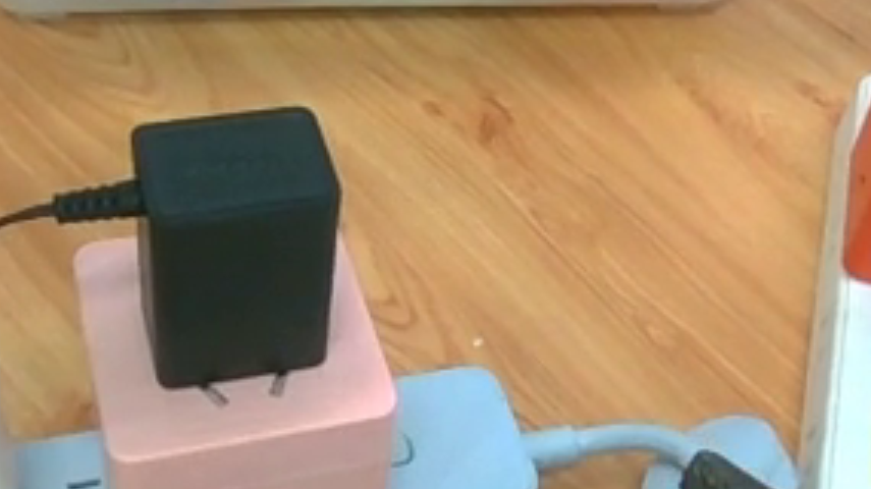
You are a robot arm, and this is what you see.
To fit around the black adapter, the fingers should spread 35 mm.
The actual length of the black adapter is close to 52 mm.
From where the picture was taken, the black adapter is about 235 mm away.
